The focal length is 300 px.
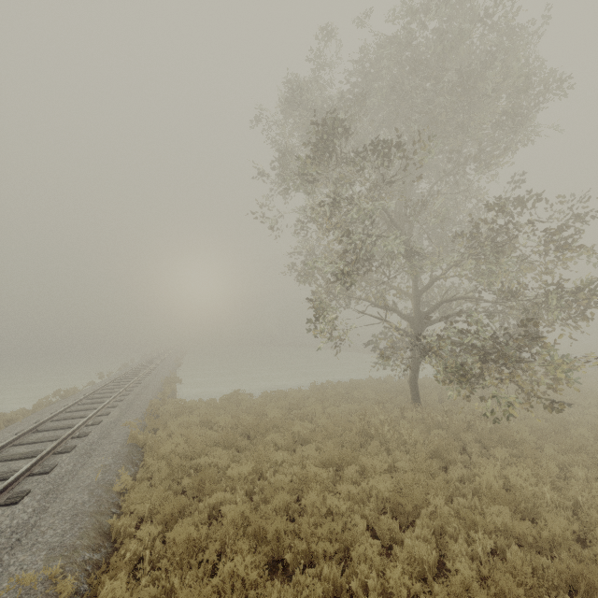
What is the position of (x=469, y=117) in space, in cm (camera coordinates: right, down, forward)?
(626, -667, 1098)

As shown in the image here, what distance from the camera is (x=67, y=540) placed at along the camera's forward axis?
522 centimetres

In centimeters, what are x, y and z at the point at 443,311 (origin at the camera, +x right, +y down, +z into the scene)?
(751, 66, 1555)

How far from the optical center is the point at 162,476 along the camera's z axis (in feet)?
25.3

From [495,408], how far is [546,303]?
3794 millimetres

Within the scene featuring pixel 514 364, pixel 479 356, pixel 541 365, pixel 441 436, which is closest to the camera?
pixel 541 365

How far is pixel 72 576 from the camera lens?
15.0 ft

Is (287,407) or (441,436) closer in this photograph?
(441,436)

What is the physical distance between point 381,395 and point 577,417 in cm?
741

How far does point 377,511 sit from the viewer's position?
6.48 m

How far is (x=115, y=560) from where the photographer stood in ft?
15.6

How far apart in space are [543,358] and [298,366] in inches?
1150

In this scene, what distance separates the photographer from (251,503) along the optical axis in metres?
6.56

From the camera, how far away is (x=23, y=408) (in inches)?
609

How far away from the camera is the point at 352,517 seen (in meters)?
5.90

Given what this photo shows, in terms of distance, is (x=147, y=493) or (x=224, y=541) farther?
(x=147, y=493)

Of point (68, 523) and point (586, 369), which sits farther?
point (586, 369)

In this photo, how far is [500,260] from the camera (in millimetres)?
9758

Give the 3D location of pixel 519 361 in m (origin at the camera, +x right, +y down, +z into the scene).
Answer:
(6.09, 1.72, 8.27)

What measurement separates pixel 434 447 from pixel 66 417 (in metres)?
14.1

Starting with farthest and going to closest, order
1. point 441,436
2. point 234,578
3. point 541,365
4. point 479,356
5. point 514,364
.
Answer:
1. point 441,436
2. point 479,356
3. point 514,364
4. point 541,365
5. point 234,578
